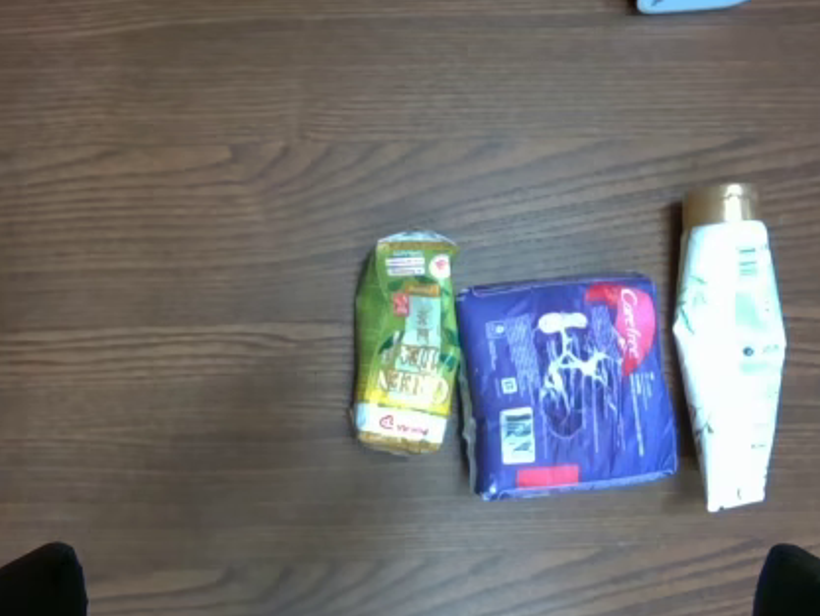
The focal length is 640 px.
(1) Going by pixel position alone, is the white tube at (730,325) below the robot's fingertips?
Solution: Nope
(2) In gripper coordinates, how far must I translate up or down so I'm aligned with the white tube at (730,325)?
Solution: 9.3 centimetres down
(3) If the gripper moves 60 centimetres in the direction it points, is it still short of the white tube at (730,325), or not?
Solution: Nope
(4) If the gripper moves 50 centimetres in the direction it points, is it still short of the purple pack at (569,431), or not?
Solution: Nope
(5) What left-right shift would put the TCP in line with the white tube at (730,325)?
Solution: 20.9 centimetres right
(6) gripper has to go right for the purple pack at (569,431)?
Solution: Yep
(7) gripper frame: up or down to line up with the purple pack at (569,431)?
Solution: Down
